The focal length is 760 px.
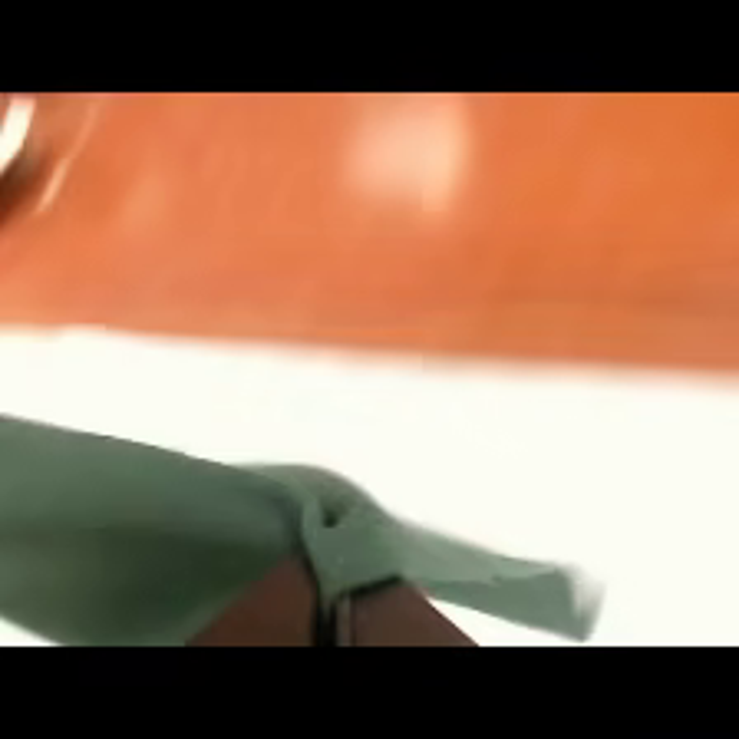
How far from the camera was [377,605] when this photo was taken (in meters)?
0.149

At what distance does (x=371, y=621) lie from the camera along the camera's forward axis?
144mm

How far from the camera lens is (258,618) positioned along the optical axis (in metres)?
0.141

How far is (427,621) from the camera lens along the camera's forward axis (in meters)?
0.140
